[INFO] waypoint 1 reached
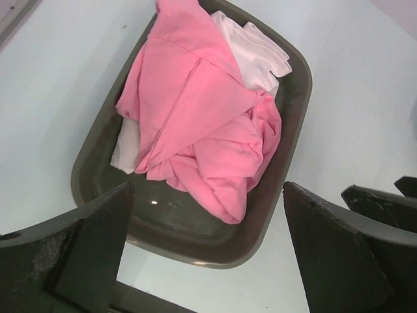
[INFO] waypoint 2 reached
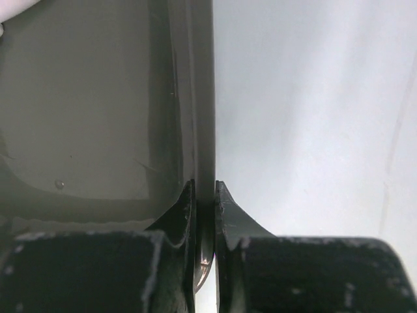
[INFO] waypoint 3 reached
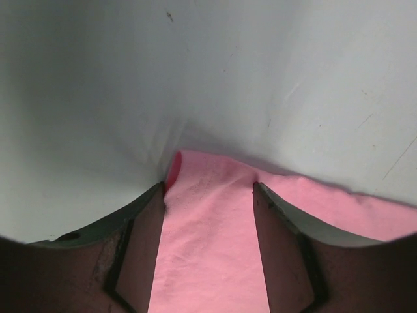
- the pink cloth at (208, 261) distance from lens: 7.7 inches
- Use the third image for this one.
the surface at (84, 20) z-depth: 3.9 inches
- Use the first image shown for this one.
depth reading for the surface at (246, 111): 15.6 inches
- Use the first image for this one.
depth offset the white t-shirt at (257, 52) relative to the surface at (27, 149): 3.5 inches
